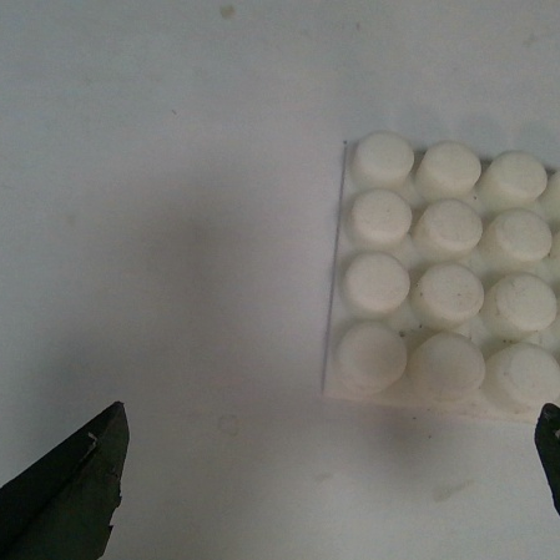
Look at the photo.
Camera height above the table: 20.3 cm
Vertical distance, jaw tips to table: 10.2 cm
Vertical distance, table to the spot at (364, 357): 2.1 cm
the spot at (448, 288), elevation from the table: 2.1 cm
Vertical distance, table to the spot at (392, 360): 2.2 cm
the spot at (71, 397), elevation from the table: 0.0 cm
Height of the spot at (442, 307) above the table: 2.0 cm
